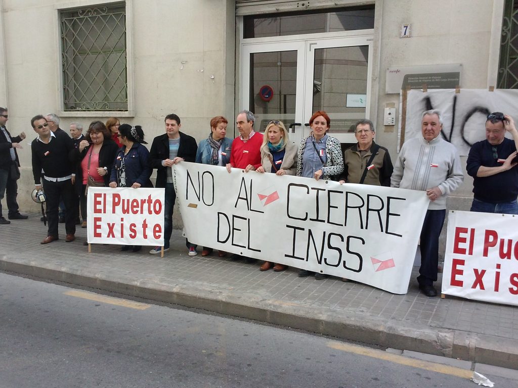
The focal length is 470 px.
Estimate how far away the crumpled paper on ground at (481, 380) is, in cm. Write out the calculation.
Endpoints: (472, 375), (493, 386)
Real size: about 18.7 cm
Apparent size = sqrt((493 - 472)^2 + (386 - 375)^2) = 24 px
Depth = focal length * real size / apparent size = 470 * 18.7 / 24 = 366.2 cm
